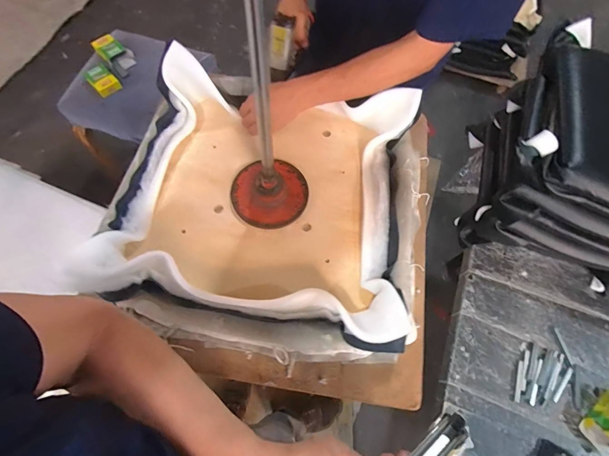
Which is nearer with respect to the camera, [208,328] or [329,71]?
[208,328]

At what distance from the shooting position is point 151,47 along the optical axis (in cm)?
124.7

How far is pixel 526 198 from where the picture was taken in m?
0.809

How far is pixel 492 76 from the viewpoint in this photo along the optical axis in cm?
208.3

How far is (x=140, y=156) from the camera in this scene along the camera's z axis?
630mm

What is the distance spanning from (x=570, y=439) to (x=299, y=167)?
92.3cm

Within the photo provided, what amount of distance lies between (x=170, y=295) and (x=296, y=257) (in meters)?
0.219

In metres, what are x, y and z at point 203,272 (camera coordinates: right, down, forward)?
(-0.175, 0.077, 0.582)

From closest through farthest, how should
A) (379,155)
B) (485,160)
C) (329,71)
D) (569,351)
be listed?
1. (329,71)
2. (379,155)
3. (569,351)
4. (485,160)

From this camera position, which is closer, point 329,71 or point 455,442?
point 455,442

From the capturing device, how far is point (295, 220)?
0.632 m

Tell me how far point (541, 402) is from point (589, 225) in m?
0.452

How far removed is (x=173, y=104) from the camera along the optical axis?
2.186 ft

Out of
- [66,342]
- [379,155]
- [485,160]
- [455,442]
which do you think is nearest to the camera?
[66,342]

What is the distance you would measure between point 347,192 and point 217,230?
10.29 inches

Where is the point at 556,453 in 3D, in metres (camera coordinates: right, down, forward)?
(0.582, 0.523, 0.777)

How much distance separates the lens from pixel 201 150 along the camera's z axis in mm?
680

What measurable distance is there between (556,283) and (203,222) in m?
0.986

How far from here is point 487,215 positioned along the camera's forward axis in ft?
3.081

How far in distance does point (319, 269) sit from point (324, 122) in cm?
32.0

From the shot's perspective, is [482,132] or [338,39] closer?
[338,39]

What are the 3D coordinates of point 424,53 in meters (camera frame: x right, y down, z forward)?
(0.204, -0.297, 0.569)

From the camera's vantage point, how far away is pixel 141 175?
61.7cm
